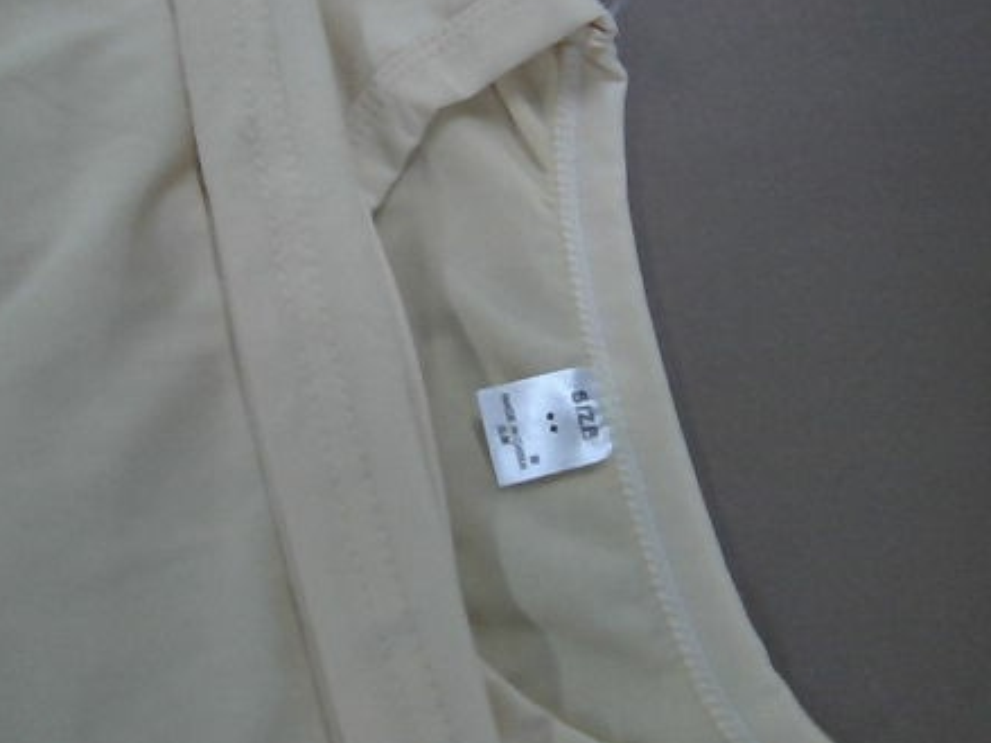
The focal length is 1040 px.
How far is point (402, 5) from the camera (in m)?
0.246
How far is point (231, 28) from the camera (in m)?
0.240
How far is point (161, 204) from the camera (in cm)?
23.4
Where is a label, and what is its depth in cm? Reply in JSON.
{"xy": [547, 427], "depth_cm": 22.2}
